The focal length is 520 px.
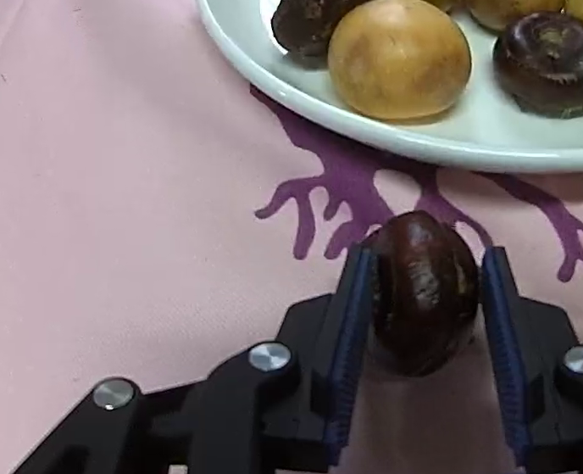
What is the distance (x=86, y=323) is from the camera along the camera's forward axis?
0.161 metres

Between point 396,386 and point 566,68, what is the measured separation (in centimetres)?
11.1

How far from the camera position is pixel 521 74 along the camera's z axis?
0.149 m

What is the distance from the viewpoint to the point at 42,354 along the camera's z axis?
0.516 feet

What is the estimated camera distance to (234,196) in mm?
175

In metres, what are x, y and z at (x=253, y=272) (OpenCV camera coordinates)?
(-0.012, 0.011, 0.161)

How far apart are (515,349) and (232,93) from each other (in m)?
0.142

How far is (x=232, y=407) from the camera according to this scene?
0.250 feet

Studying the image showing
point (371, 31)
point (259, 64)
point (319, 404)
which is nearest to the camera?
point (319, 404)

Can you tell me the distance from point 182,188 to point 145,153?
0.94 inches

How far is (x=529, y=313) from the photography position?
3.59 inches

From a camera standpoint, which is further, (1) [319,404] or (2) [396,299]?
(2) [396,299]

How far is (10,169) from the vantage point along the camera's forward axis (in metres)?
0.196

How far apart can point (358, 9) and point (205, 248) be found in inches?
3.55

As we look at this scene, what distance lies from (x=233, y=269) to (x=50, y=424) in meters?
0.081

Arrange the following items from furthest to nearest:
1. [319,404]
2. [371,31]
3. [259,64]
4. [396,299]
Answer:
[259,64], [371,31], [396,299], [319,404]

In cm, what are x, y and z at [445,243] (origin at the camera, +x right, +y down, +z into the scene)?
(3.5, 0.2, 11.7)

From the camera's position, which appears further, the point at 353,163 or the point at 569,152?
the point at 353,163

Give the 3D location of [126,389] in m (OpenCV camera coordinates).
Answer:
(-0.028, 0.026, 0.081)

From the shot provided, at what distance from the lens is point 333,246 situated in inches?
6.32

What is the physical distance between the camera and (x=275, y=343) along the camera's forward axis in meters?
0.090

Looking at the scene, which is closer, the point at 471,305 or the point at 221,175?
the point at 471,305

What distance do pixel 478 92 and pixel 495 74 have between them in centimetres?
1.2
